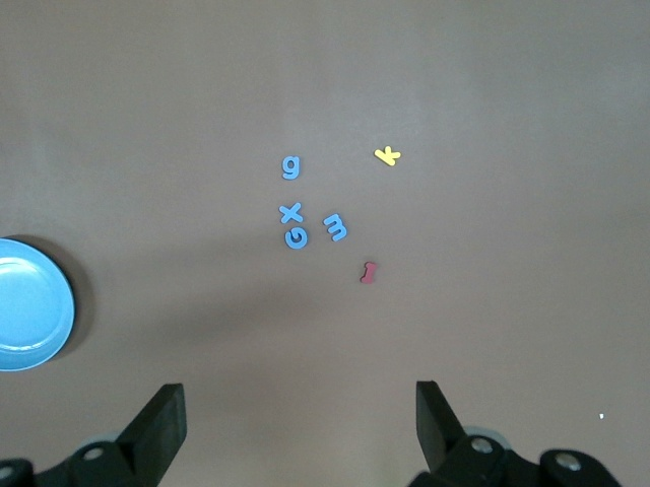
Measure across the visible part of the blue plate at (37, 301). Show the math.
Real span ~ 17.4 cm
Edge pixels: (37, 250), (37, 365)
Apparent span = 365 - 250 = 115 px
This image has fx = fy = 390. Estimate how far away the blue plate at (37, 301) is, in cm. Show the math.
Depth = focal length * real span / apparent span = 390 * 17.4 / 115 = 59.0 cm
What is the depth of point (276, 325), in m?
0.604
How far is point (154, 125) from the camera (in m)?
0.548
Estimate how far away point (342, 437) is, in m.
0.640
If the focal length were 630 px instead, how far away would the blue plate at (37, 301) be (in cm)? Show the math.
Depth = focal length * real span / apparent span = 630 * 17.4 / 115 = 95.3 cm
